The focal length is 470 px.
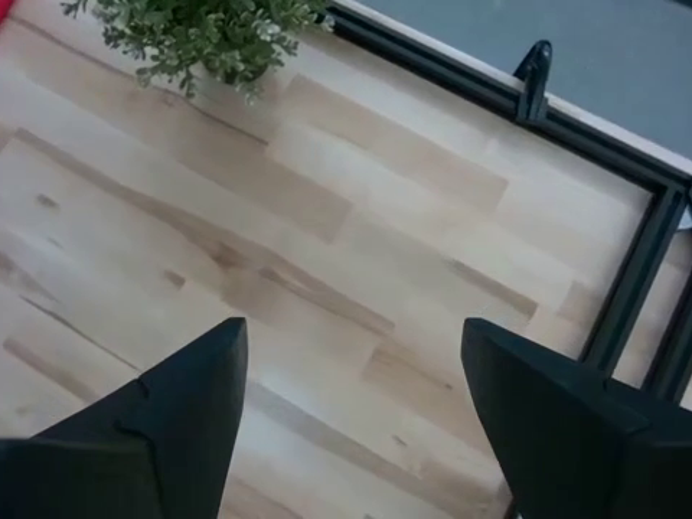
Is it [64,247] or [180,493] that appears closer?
[180,493]

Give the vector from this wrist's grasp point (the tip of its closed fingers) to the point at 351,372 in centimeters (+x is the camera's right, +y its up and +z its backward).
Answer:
(-0.1, -7.7, -28.7)

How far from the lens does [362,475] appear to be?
0.381 m

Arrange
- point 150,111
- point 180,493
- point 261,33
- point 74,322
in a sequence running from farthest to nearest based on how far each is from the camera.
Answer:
point 150,111, point 74,322, point 261,33, point 180,493

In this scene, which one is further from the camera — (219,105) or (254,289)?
(219,105)

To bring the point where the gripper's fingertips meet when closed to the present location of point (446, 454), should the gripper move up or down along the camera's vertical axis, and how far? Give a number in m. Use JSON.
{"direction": "down", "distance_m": 0.141}

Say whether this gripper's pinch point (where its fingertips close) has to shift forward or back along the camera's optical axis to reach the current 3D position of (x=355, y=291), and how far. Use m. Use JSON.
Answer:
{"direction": "forward", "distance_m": 0.301}

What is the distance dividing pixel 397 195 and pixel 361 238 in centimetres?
5.2

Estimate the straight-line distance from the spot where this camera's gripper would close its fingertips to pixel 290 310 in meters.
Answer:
0.302

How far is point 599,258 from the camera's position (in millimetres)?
423

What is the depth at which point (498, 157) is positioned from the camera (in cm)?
43.8

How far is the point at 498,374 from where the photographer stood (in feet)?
0.303

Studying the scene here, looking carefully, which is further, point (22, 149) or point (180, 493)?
point (22, 149)

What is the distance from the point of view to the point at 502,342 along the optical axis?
0.303 ft

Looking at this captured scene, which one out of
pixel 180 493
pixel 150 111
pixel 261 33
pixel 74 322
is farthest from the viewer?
pixel 150 111

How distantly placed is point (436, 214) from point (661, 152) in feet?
0.691

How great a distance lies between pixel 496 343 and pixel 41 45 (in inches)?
21.27

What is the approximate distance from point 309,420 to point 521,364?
33.1 centimetres

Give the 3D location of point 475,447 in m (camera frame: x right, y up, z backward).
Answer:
(0.105, -0.154, -0.388)

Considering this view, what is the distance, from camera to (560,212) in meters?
0.430

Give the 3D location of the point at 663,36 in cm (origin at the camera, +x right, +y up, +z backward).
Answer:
(101.7, 71.4, -154.4)

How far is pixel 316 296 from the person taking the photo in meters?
0.409

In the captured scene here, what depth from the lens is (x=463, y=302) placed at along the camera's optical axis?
41.2cm

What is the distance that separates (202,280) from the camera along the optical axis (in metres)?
0.408

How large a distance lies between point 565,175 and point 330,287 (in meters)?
0.238

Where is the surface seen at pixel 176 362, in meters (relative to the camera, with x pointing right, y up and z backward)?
(-0.029, -0.018, -0.078)

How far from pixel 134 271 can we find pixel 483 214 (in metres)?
0.316
